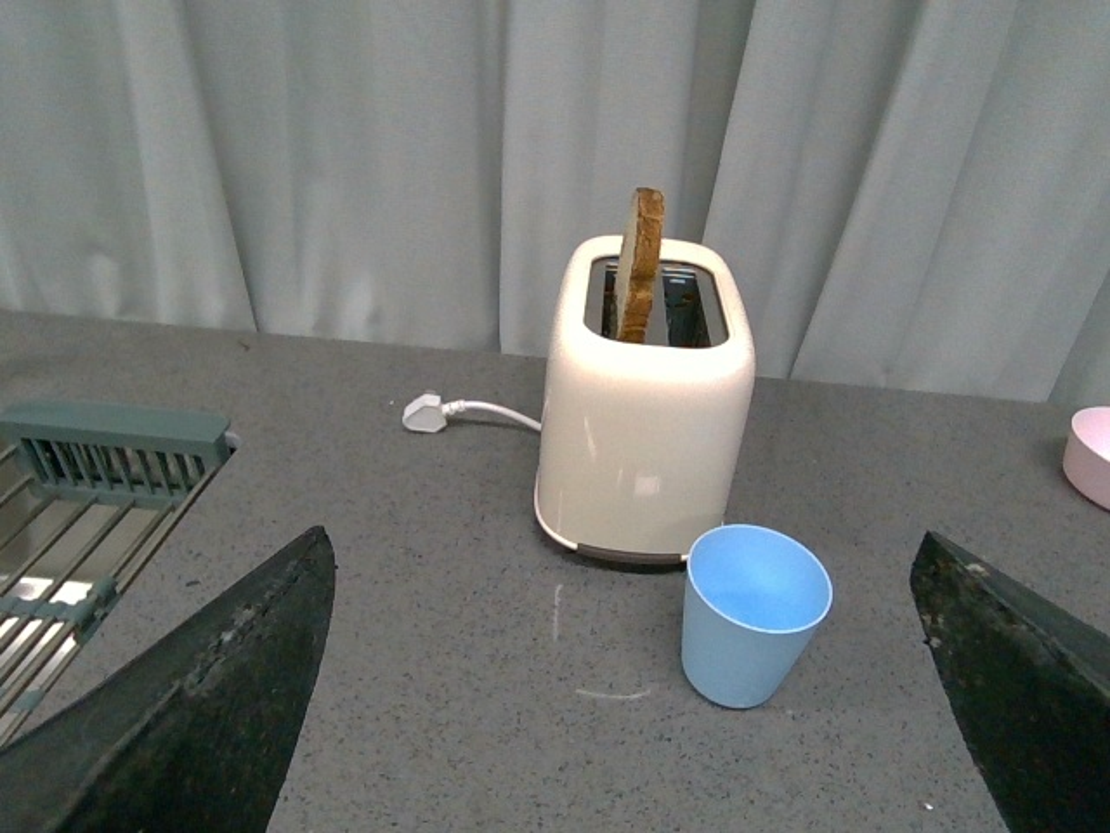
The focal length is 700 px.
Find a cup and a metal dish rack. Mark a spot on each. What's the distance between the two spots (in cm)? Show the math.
Cup: at (757, 589), depth ≈ 41.9 cm
Metal dish rack: at (101, 478), depth ≈ 60.5 cm
Offset in the image plane ≈ 52.5 cm
Depth offset = 60.5 − 41.9 = 18.6 cm
Distance = √(offset in the image plane² + depth offset²) = √(52.5² + 18.6²) = 55.7 cm
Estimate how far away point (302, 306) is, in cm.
74.8
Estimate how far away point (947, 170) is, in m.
0.59
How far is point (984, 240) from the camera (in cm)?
63.3
